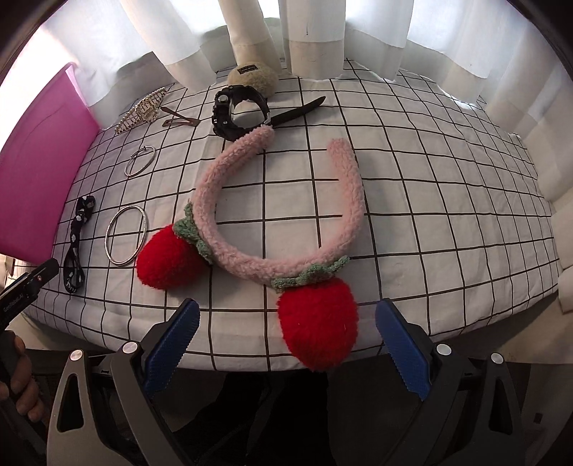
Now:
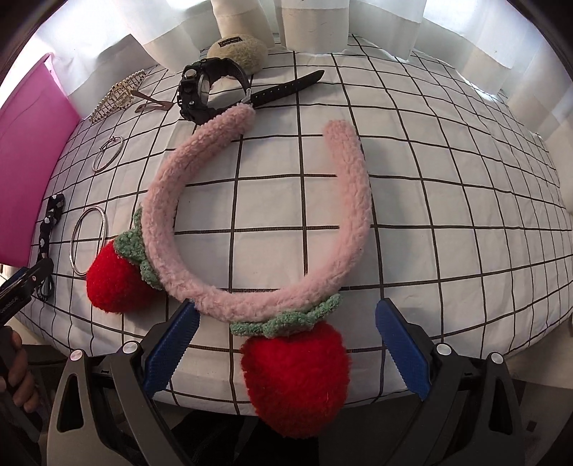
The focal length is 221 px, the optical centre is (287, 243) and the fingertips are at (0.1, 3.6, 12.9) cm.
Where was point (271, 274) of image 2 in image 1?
[295, 250]
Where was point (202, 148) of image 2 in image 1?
[236, 159]
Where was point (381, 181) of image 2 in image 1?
[371, 183]
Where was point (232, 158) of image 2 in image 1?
[258, 167]
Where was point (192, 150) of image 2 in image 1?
[230, 160]
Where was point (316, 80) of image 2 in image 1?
[319, 104]
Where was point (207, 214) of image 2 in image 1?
[241, 209]
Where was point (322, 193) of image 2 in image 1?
[329, 192]
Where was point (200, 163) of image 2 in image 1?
[233, 170]
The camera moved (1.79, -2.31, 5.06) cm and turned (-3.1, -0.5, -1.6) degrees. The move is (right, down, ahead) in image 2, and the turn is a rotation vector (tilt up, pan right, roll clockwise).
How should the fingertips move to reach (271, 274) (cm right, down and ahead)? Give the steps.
Same point in image 1: (295, 250)
Lens distortion: small
Without the rotation = (295, 250) rotated by (3.1, 0.5, 1.6) degrees = (297, 238)
Shift in y = 238 − 274 = -36 px
Pixels from centre = 238 − 243 = -5 px
Depth = (focal length × move down − pixels from centre × move ahead) / shift = (221 × (-2.31) − (-5) × 5.06) / (-36) = (-510.51 − (-25.3)) / (-36) = -485.21 / (-36) = 13.5 cm
Right of the camera = (x − centre x) × depth / focal length = (271 − 287) × 13.5 / 221 = -1.0 cm
Down from the camera = (y − centre y) × depth / focal length = (274 − 243) × 13.5 / 221 = 1.9 cm
From the fingertips = (right, down, depth) − fingertips = (-1.0, 1.9, 13.5) − (0.1, 3.6, 12.9) = (-1.1, -1.7, 0.6) cm
Would closing now pinch that exact spot? maybe
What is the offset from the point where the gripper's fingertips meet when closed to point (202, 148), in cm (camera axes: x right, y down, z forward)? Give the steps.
Same point in image 1: (236, 159)
Lens distortion: too large to triangulate
Depth ≈ 14.1 cm
Right of the camera ≈ -6.2 cm
Down from the camera ≈ -6.9 cm
From the fingertips = (right, down, depth) − fingertips = (-6.2, -6.9, 14.1) − (0.1, 3.6, 12.9) = (-6.3, -10.5, 1.2) cm
Would closing now pinch that exact spot? no
